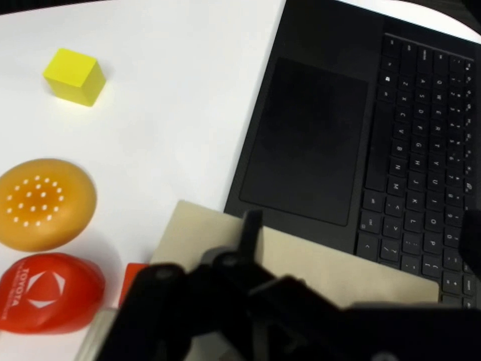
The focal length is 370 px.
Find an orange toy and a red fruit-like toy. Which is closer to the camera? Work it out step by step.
Orange toy: at (41, 205), depth ≈ 25.5 cm
Red fruit-like toy: at (48, 296), depth ≈ 21.2 cm
Depths: 21.2 < 25.5
Closer: red fruit-like toy
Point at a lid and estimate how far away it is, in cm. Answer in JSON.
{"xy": [314, 261], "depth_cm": 16.2}
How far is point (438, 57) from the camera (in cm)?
39.8
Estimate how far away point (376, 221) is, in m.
0.31
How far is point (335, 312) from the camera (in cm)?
8.6
